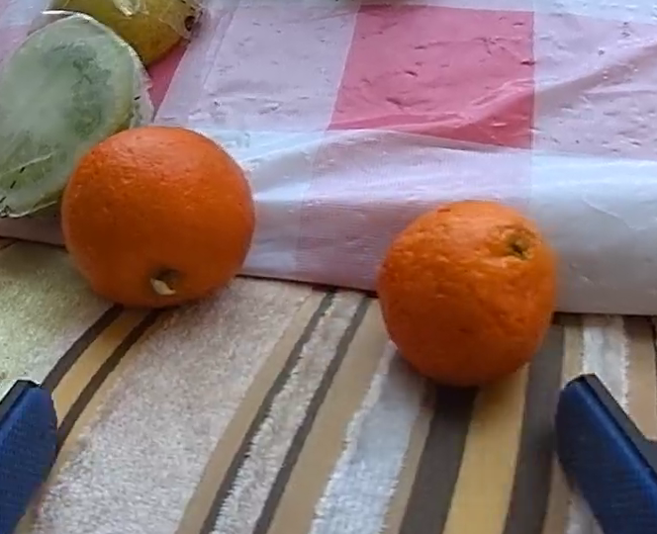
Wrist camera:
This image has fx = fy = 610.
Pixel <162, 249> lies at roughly 12.5 cm from the camera.
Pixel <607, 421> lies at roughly 9.7 cm from the camera.
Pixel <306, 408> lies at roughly 12.0 cm from the camera.
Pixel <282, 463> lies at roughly 11.1 cm from the camera.
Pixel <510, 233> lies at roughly 11.3 cm from the camera.
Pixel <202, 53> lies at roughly 19.2 cm from the camera.
